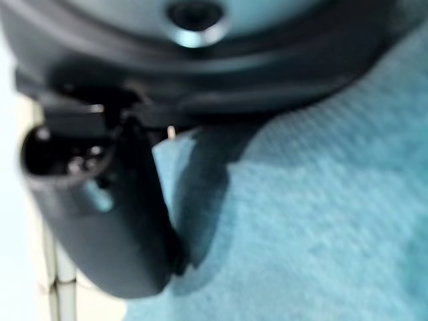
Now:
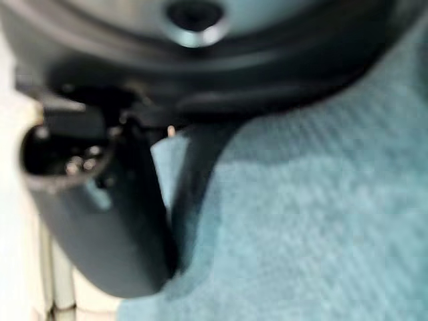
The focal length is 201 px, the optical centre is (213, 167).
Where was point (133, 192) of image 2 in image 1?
on the gripper
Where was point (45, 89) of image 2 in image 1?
on the gripper
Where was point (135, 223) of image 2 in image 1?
on the gripper
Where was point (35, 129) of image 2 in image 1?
on the gripper
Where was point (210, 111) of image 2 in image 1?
on the gripper
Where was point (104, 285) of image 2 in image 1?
on the gripper
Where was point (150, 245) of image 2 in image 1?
on the gripper
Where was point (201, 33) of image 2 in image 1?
moved
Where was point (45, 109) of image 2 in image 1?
on the gripper
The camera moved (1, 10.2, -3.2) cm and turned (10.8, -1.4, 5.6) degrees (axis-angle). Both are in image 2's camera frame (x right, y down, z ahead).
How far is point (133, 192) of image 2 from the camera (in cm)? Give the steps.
In image 1: it moves with the camera, so can't triangulate
Depth ≈ 6.4 cm
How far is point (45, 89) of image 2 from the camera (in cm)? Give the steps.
In image 1: it moves with the camera, so can't triangulate
Depth ≈ 5.1 cm
